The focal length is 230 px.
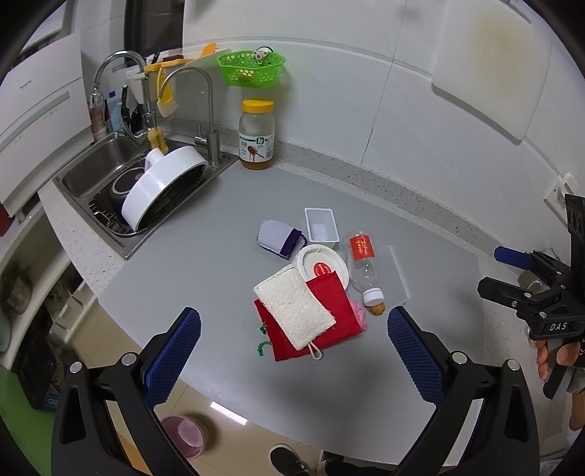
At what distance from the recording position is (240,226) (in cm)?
41.9

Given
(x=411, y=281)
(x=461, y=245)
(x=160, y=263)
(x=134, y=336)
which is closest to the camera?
(x=134, y=336)

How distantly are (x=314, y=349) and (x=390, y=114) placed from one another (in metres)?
0.470

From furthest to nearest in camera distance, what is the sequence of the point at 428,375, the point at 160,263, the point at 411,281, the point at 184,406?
the point at 184,406 → the point at 411,281 → the point at 160,263 → the point at 428,375

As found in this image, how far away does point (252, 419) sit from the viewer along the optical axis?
8.78 inches

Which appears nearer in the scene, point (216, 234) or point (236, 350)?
point (236, 350)

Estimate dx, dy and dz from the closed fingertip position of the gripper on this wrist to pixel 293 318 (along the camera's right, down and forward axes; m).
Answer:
(-0.002, 0.055, 0.147)

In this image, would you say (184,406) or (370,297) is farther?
(184,406)

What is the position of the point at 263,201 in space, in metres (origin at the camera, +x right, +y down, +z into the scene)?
(-0.069, -0.100, 0.472)

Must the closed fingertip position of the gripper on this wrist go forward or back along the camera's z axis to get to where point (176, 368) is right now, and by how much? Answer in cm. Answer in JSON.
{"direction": "back", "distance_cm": 5.4}

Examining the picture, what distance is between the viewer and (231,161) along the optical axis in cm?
55.5

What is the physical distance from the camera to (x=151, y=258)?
34.7 cm

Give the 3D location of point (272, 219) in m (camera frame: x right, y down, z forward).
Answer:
(-0.046, -0.055, 0.441)

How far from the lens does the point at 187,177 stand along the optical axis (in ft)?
1.613

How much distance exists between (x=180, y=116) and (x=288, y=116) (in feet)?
1.384

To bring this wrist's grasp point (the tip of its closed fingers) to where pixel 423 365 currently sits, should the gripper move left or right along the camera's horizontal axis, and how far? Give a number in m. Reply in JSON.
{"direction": "right", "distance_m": 0.052}

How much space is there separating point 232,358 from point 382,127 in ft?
1.708

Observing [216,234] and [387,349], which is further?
[216,234]

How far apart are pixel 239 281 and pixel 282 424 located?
0.738 ft

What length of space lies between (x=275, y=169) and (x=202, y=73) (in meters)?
0.310

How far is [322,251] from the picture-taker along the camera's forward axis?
1.231 feet

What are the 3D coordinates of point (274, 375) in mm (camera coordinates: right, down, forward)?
(-27, 169, 266)

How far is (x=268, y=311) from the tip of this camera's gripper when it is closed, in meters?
0.164

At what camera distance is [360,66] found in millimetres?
339

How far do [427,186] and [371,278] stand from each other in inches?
11.23

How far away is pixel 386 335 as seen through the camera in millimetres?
318

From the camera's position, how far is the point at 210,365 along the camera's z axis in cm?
25.9
